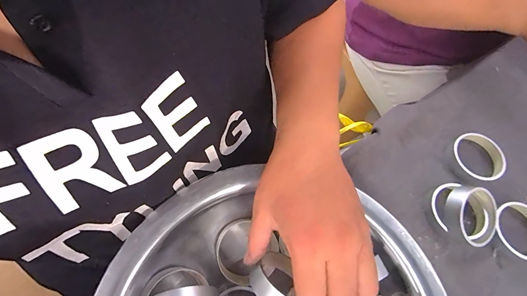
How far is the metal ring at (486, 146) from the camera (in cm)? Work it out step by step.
Endpoints: (454, 156), (505, 156)
Real span ≈ 6.7 cm
Span in pixels = 505 − 454 = 51 px
Focal length ≈ 280 px
Distance from the camera = focal length × real span ÷ span in pixels = 280 × 6.7 ÷ 51 = 36.8 cm
